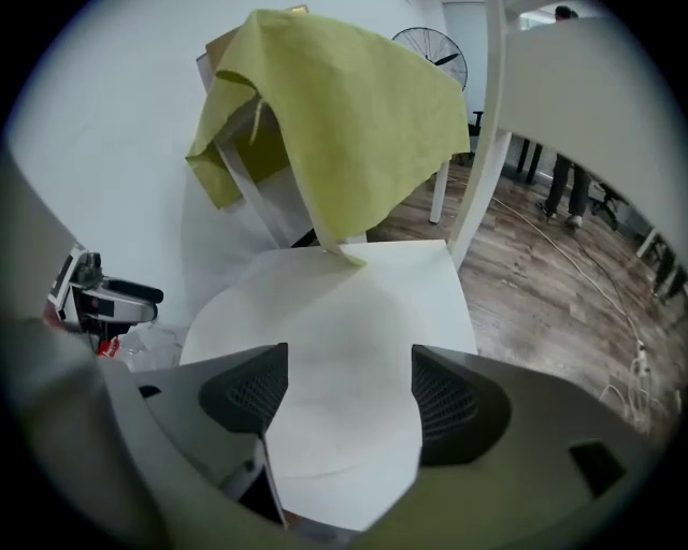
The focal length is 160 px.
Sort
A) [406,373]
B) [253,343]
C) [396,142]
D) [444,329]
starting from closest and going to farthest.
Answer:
[406,373], [444,329], [253,343], [396,142]

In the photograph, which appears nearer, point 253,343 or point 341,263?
point 253,343

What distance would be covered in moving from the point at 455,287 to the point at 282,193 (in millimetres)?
863

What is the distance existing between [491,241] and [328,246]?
109.6 cm

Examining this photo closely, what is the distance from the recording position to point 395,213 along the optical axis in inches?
44.68

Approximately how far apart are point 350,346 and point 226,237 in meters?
0.77

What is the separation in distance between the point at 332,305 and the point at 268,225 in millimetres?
609

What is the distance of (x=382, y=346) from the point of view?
0.17 m

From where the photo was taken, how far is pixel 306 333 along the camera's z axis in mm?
192

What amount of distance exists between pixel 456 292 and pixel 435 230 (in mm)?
905

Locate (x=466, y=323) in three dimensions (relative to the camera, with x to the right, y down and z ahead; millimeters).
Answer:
(151, 67, 173)

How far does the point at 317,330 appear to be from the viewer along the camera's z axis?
7.55 inches

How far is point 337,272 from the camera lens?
24.4 centimetres

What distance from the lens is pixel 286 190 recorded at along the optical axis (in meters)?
0.79

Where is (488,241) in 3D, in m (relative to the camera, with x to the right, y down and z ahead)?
(0.884, -0.185, 0.814)

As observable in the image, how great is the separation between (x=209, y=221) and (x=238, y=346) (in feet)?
2.10

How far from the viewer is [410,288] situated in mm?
210

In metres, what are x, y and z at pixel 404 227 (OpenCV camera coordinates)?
(0.384, -0.288, 1.018)

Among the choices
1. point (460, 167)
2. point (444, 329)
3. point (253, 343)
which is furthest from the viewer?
point (460, 167)

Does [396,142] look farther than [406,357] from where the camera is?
Yes

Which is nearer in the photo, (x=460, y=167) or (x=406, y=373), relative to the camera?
(x=406, y=373)

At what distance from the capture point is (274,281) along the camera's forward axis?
0.859 ft

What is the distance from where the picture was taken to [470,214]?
19.4cm
